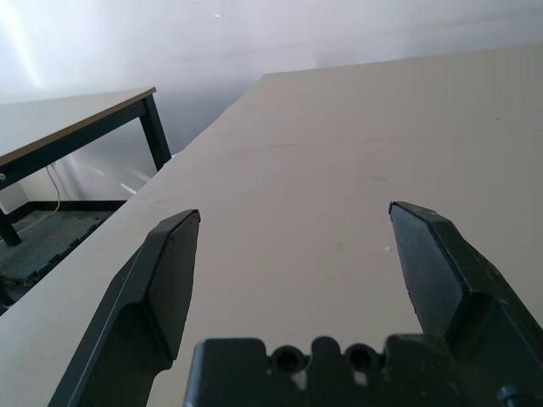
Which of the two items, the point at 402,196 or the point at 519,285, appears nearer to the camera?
the point at 519,285

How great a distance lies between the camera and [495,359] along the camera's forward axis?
0.071 m

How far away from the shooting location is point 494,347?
0.072m

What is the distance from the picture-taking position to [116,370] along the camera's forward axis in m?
0.072

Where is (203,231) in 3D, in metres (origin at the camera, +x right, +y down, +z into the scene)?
(-0.066, 0.024, 0.324)

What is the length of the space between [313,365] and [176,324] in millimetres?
48

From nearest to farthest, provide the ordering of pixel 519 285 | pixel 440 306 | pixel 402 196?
pixel 440 306 → pixel 519 285 → pixel 402 196

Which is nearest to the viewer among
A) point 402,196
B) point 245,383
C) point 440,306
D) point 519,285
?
point 245,383

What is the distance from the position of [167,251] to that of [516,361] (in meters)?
0.085

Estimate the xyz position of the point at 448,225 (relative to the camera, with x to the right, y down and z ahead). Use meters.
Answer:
(0.050, 0.006, 0.095)

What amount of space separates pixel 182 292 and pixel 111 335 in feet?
0.109

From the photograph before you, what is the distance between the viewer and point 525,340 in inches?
2.54

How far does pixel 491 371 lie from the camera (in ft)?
0.237

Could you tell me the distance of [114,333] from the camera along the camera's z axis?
0.235ft

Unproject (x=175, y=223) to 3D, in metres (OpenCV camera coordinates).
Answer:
(-0.031, 0.006, 0.107)

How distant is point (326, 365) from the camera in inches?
2.40

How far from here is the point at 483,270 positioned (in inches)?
3.14

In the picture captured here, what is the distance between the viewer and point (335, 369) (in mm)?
60

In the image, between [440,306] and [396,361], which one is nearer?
[396,361]

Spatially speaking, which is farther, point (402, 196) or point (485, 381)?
point (402, 196)

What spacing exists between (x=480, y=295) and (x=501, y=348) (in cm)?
1.1

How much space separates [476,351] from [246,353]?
0.054 m

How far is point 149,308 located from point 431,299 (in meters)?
0.073
